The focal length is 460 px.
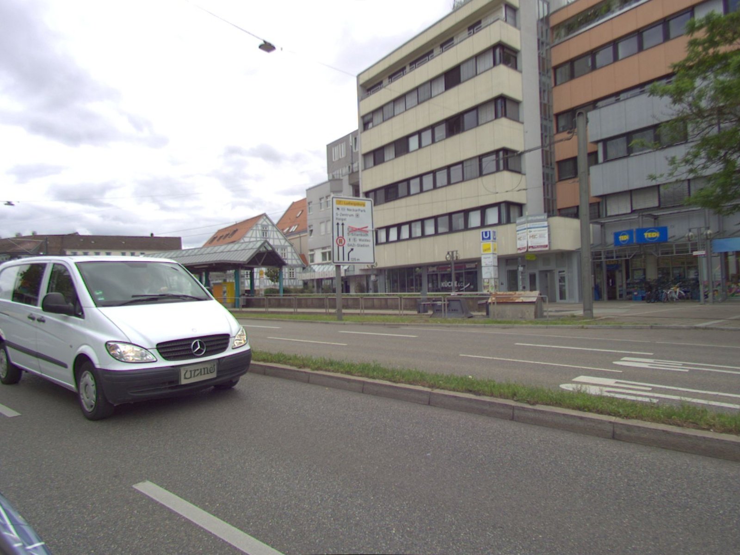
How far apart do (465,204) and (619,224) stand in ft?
35.0

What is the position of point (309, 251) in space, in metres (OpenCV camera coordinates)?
(-9.05, -3.77, 68.23)

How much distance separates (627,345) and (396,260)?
3130 cm

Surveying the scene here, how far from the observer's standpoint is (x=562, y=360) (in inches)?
354

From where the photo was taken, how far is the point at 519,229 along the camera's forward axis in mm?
31745

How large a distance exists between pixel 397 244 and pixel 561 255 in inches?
591

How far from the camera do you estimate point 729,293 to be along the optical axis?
1048 inches

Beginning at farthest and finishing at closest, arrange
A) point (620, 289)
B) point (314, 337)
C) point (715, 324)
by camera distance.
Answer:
point (620, 289) > point (715, 324) > point (314, 337)

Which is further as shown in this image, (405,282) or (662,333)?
(405,282)

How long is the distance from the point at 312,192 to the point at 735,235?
1666 inches

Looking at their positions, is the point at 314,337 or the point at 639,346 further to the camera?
the point at 314,337

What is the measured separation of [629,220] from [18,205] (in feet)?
135

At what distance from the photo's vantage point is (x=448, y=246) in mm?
37588

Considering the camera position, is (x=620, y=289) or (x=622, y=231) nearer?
(x=622, y=231)

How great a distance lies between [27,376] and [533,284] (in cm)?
3298

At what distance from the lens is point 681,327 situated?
1449 centimetres

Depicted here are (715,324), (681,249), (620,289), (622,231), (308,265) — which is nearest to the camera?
(715,324)

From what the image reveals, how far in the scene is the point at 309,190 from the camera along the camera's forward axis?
5712 centimetres

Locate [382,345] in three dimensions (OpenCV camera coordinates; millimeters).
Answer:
(313, 1659, 11558)

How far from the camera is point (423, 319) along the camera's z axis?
71.1 feet

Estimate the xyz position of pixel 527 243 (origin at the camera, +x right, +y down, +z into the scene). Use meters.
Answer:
(10.51, -2.18, 30.94)

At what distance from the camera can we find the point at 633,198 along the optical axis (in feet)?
102

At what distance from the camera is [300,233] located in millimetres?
69663
